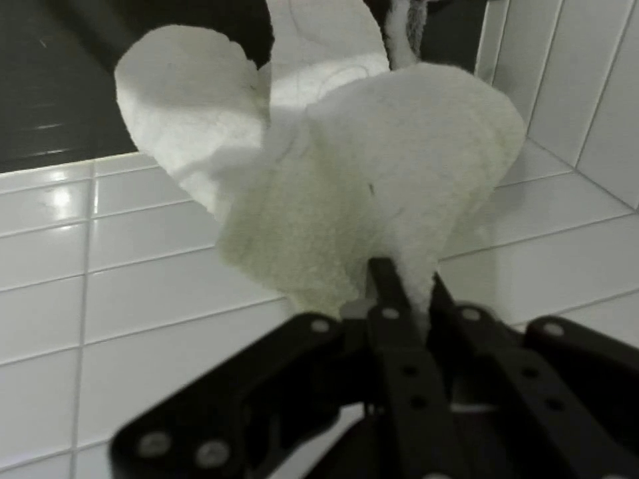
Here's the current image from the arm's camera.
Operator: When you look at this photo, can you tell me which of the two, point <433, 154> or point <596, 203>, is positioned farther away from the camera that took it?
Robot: point <596, 203>
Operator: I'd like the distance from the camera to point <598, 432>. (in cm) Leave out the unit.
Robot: 7.8
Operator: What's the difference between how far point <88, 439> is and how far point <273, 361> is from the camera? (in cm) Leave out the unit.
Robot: 16.2
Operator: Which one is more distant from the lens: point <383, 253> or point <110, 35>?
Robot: point <110, 35>
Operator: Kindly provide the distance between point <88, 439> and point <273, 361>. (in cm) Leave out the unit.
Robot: 21.7
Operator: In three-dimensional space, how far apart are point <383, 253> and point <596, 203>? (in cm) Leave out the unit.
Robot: 36.1
